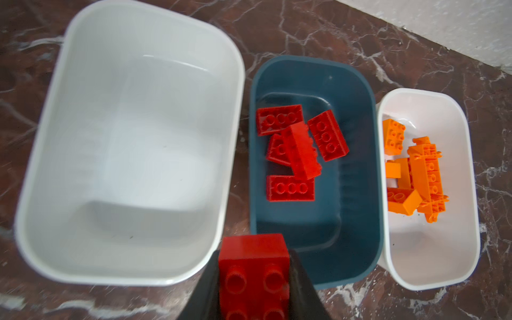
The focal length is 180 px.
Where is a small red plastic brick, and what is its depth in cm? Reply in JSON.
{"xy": [324, 127], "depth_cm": 25.8}
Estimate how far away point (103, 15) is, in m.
0.173
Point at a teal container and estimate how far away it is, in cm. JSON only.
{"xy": [331, 229], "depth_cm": 26.9}
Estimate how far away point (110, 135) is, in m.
0.216
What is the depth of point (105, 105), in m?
0.211
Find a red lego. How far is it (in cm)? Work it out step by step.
Position in the image: (301, 152)
Opposite edges: (291, 125), (311, 178)
Size in pixels = √((311 − 291)² + (178 − 125)²) = 57 px
True size ≈ 6.3 cm
Distance from the camera = focal length × true size / size in pixels = 180 × 6.3 / 57 = 19.9 cm
